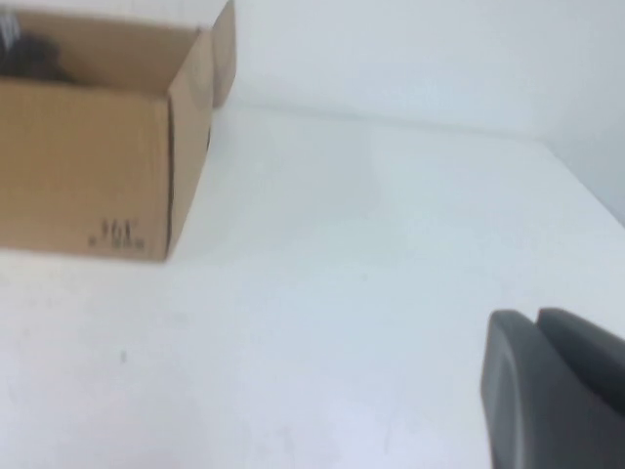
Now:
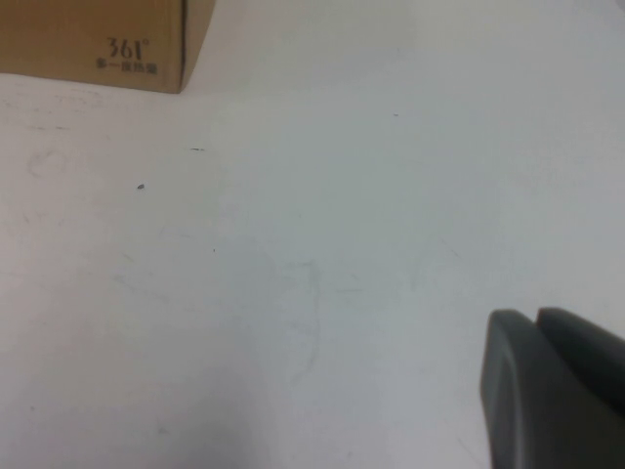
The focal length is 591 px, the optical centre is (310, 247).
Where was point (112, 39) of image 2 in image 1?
[104, 219]
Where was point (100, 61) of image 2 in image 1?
[92, 239]
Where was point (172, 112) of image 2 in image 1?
[157, 282]
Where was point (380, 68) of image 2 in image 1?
[349, 231]
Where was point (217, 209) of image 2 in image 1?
[197, 377]
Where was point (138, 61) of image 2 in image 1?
[127, 238]
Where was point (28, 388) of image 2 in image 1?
out of view
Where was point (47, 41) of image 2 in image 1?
[44, 223]
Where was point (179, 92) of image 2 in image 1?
[164, 260]
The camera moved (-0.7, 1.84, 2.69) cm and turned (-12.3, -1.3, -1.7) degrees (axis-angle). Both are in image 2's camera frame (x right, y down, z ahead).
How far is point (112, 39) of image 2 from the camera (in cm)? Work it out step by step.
In image 1: (104, 219)
Lens distortion: small
With the camera's turn undone = (104, 219) rotated by (12.3, 1.3, 1.7) degrees = (115, 83)
Shift in y = 83 - 39 = 44 px
Pixels from centre = 83 - 247 = -164 px
Depth = (focal length * move down - pixels from centre * move ahead) / shift = (591 * 1.84 - (-164) * 2.69) / 44 = (1087.44 - (-441.16)) / 44 = 1528.6 / 44 = 34.7 cm
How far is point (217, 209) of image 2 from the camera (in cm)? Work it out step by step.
In image 1: (197, 377)
Lens distortion: small
With the camera's turn undone = (197, 377) rotated by (12.3, 1.3, 1.7) degrees = (211, 245)
Shift in y = 245 - 209 = 36 px
Pixels from centre = 245 - 247 = -2 px
Depth = (focal length * move down - pixels from centre * move ahead) / shift = (591 * 1.84 - (-2) * 2.69) / 36 = (1087.44 - (-5.38)) / 36 = 1092.82 / 36 = 30.4 cm
